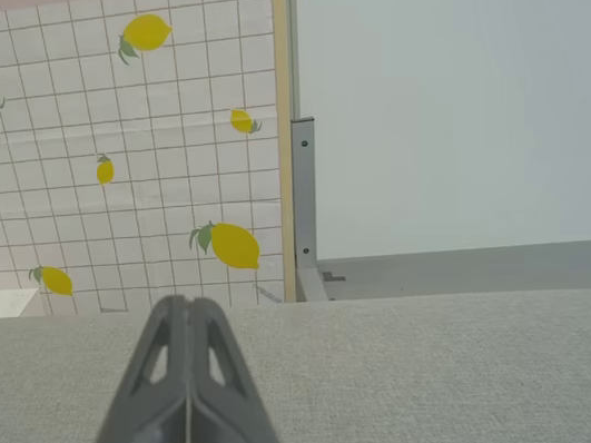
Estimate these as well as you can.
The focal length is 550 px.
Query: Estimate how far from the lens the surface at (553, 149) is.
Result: about 1.055 m
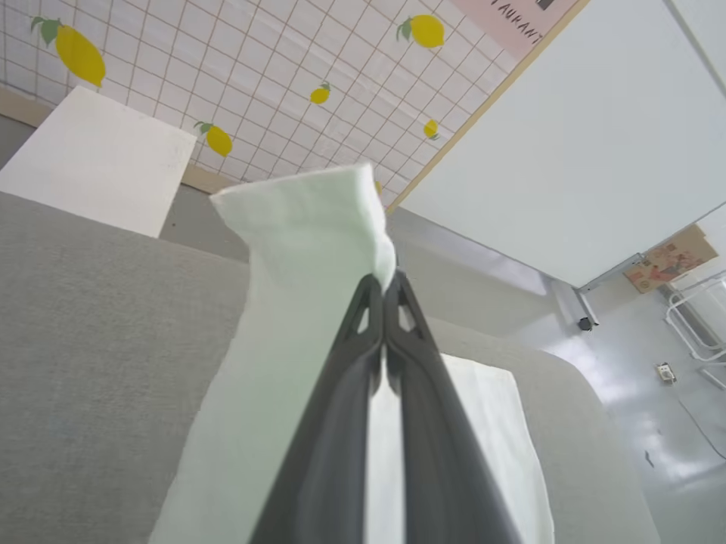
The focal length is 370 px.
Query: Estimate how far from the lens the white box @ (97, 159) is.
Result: about 0.573 m
